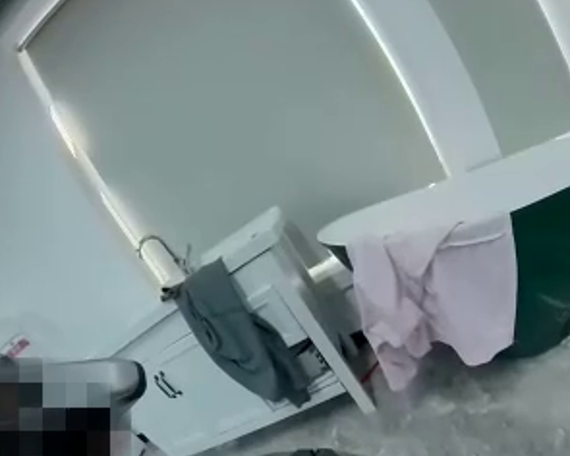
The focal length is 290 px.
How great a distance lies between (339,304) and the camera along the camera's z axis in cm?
131.5

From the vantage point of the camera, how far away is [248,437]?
3.701 ft

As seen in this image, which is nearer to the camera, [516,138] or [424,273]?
[424,273]

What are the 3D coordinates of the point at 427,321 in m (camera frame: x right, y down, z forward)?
(0.350, 0.216, 0.635)

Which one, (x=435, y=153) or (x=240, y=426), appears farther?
(x=435, y=153)

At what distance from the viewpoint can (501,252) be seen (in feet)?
1.749

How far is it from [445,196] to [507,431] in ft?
3.029

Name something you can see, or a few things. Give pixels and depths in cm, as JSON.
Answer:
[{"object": "pink cloth", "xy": [441, 288], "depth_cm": 55.6}]

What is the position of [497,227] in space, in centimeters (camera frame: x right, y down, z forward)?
(43.9, -2.5, 53.1)

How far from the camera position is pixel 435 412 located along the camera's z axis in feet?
2.438

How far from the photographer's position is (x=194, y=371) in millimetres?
925

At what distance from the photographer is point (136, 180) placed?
147.4 cm

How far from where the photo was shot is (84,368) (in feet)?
0.466

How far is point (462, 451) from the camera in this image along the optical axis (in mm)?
566

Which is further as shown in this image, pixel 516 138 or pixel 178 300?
pixel 516 138

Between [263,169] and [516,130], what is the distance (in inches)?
51.05

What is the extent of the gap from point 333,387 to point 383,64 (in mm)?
1438

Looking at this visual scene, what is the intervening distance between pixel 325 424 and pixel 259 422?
267mm
